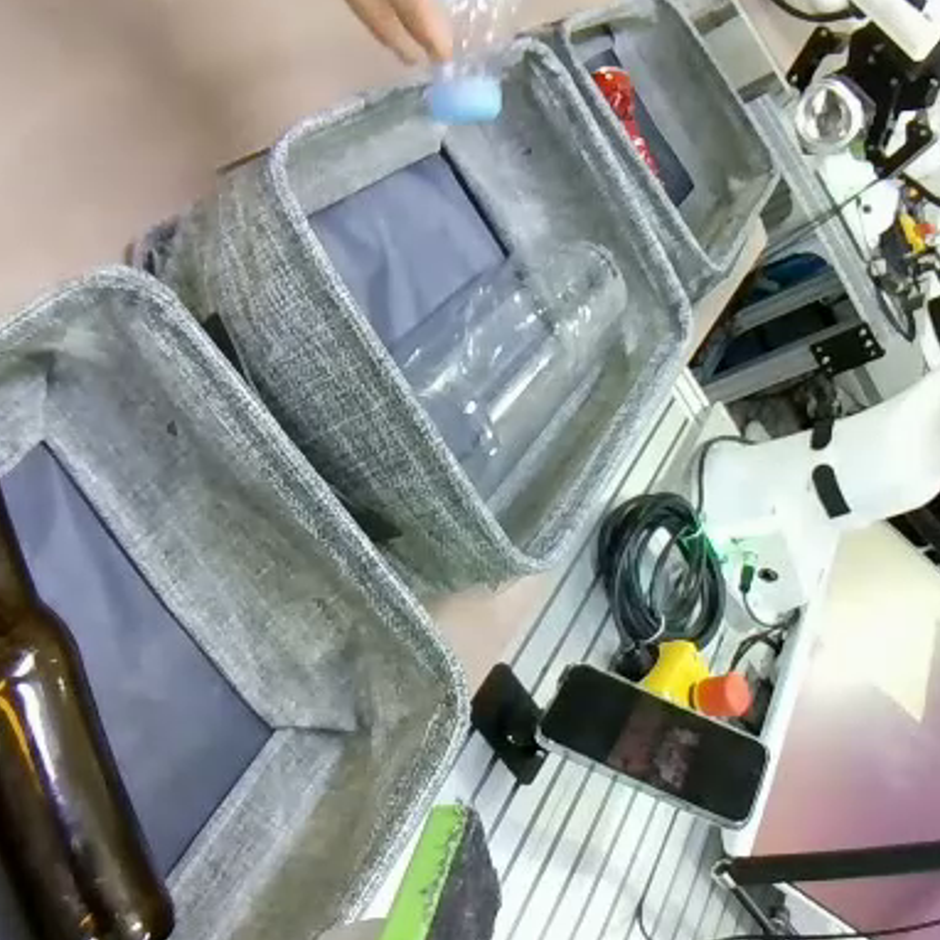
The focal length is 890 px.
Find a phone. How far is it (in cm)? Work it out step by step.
Pixel: (658, 739)
Opposite edges: (551, 698), (760, 792)
Size in pixels = sqrt((760 - 551)**2 + (792 - 698)**2) = 229 px
True size ~ 16.3 cm
Depth = focal length * true size / size in pixels = 890 * 16.3 / 229 = 63.3 cm
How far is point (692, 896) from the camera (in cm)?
79.8
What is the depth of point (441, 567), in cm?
40.0
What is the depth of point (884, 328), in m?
1.779
